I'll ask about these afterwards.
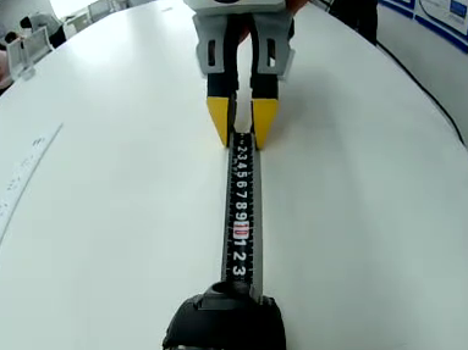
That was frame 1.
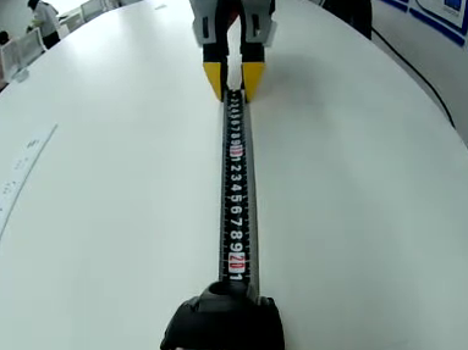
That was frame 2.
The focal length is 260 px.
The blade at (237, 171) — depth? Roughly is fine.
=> 21 centimetres
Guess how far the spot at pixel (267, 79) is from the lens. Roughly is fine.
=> 33 centimetres
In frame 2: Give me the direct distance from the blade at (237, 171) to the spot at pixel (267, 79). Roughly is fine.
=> 18 centimetres
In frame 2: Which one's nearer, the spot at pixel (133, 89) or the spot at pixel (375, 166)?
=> The spot at pixel (375, 166)
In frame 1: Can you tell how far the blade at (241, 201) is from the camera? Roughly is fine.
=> 19 centimetres
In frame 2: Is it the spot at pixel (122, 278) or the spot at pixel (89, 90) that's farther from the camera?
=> The spot at pixel (89, 90)
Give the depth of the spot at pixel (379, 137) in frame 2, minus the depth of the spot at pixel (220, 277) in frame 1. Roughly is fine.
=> 8 centimetres
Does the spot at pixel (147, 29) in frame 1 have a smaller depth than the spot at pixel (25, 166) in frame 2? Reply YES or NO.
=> NO
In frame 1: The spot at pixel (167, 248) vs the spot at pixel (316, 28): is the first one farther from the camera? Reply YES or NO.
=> NO
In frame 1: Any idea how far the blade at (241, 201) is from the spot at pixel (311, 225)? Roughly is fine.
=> 6 centimetres
